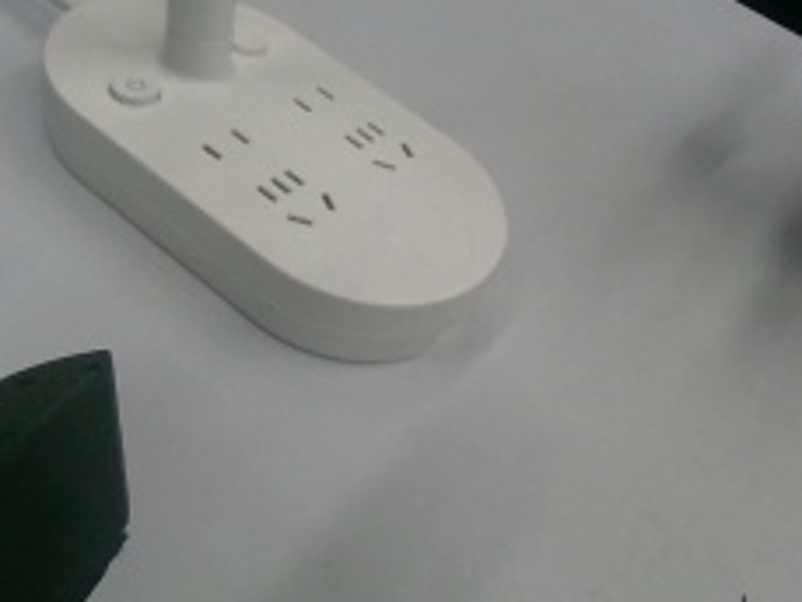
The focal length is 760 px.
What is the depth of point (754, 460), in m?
0.27
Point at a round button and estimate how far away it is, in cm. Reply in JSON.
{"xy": [134, 85], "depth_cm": 24.8}
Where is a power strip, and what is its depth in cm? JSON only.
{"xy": [292, 183], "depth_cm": 24.3}
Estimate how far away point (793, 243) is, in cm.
35.8
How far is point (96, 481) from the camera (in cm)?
8.0
